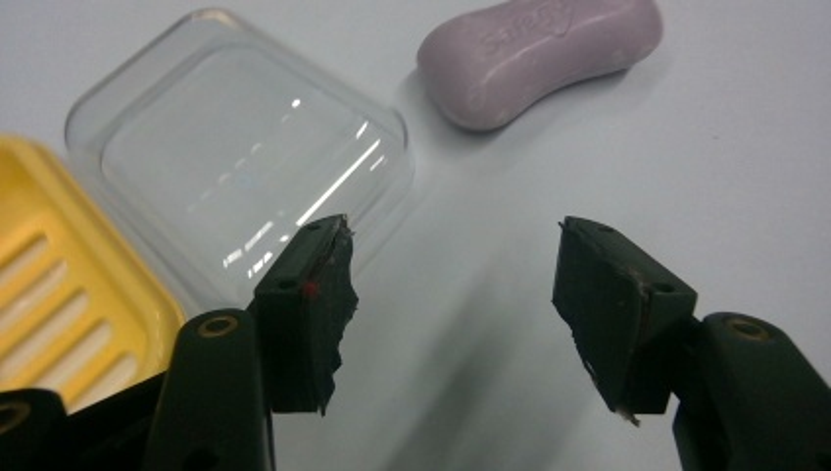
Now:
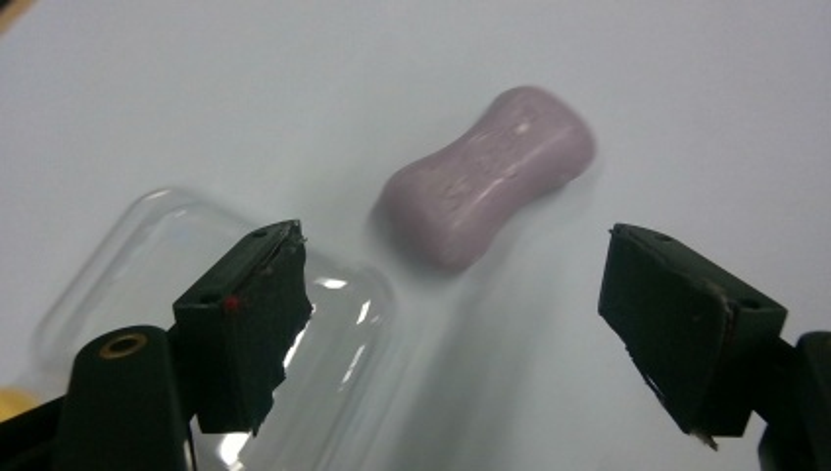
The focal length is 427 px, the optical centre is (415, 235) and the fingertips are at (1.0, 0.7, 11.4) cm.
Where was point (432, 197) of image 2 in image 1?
[468, 40]
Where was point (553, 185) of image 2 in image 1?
[608, 64]
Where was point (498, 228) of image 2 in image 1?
[540, 97]
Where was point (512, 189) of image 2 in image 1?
[559, 50]
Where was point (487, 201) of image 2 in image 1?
[527, 54]
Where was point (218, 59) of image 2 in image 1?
out of view
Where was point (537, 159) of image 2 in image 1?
[594, 26]
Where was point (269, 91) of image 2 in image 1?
out of view
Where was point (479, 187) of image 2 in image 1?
[522, 39]
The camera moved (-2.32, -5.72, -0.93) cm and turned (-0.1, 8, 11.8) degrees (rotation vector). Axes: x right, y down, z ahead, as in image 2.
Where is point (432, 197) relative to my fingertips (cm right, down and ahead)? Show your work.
Match in image 1: (468, 40)
Lens distortion: small
With the camera's turn undone = (468, 40) rotated by (0.1, -8, -11.8) degrees = (368, 39)
Shift in y = 39 - 197 = -158 px
Pixels from centre = 39 - 235 = -196 px
Depth = (focal length × move down - pixels from centre × move ahead) / shift = (427 × (-5.72) - (-196) × (-0.93)) / (-158) = (-2442.44 - 182.28) / (-158) = -2624.72 / (-158) = 16.6 cm
Right of the camera = (x - centre x) × depth / focal length = (432 - 415) × 16.6 / 427 = 0.7 cm
Down from the camera = (y - centre y) × depth / focal length = (197 - 235) × 16.6 / 427 = -1.5 cm
From the fingertips = (right, down, depth) - fingertips = (0.7, -1.5, 16.6) - (1.0, 0.7, 11.4) = (-0.3, -2.2, 5.2) cm
Is that point where the fingertips would close? no
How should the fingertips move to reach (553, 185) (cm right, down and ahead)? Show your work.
Match in image 1: (608, 64)
Lens distortion: small
With the camera's turn undone = (608, 64) rotated by (0.1, -8, -11.8) degrees = (504, 43)
Shift in y = 43 - 185 = -142 px
Pixels from centre = 43 - 235 = -192 px
Depth = (focal length × move down - pixels from centre × move ahead) / shift = (427 × (-5.72) - (-192) × (-0.93)) / (-142) = (-2442.44 - 178.56) / (-142) = -2621 / (-142) = 18.5 cm
Right of the camera = (x - centre x) × depth / focal length = (553 - 415) × 18.5 / 427 = 6.0 cm
Down from the camera = (y - centre y) × depth / focal length = (185 - 235) × 18.5 / 427 = -2.2 cm
From the fingertips = (right, down, depth) - fingertips = (6.0, -2.2, 18.5) - (1.0, 0.7, 11.4) = (5.0, -2.9, 7.1) cm
Is that point where the fingertips would close? no
